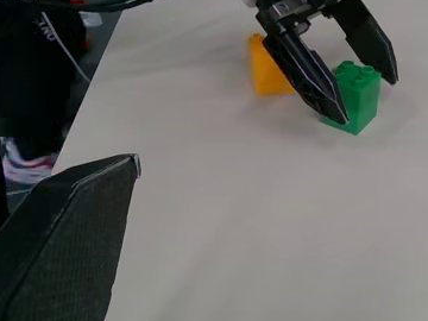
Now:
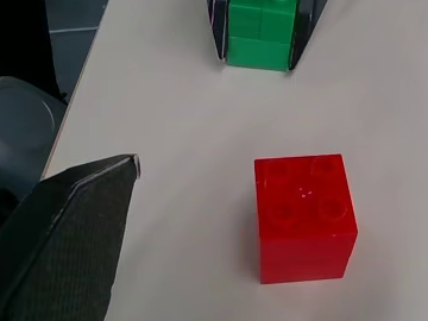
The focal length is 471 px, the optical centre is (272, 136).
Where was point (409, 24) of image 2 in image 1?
[328, 212]
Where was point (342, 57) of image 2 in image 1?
[262, 258]
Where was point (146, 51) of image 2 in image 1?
hidden
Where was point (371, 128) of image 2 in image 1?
out of view
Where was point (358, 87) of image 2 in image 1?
[277, 292]
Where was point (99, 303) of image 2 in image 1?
on the gripper
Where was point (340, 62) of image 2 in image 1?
[259, 264]
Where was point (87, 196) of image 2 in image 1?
on the gripper
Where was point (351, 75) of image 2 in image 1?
[270, 278]
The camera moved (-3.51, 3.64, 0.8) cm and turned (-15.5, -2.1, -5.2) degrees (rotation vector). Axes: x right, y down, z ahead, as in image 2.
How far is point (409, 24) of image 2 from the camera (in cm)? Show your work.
Same point in image 1: (328, 212)
Lens distortion: small
With the camera's turn undone = (328, 212) rotated by (15.5, 2.1, 5.2) degrees = (344, 89)
Parallax in x = 344 - 409 = -65 px
Pixels from centre = 344 - 272 = 72 px
Depth = (focal length * move right - pixels from centre * move ahead) / parallax = (471 * (-3.51) - 72 * 0.8) / (-65) = (-1653.21 - 57.6) / (-65) = -1710.81 / (-65) = 26.3 cm
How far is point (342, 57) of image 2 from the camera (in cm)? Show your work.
Same point in image 1: (262, 258)
Lens distortion: small
With the camera's turn undone = (262, 258) rotated by (15.5, 2.1, 5.2) degrees = (274, 128)
Parallax in y = 128 - 57 = 71 px
Pixels from centre = 128 - 136 = -8 px
Depth = (focal length * move down - pixels from centre * move ahead) / parallax = (471 * 3.64 - (-8) * 0.8) / 71 = (1714.44 - (-6.4)) / 71 = 1720.84 / 71 = 24.2 cm
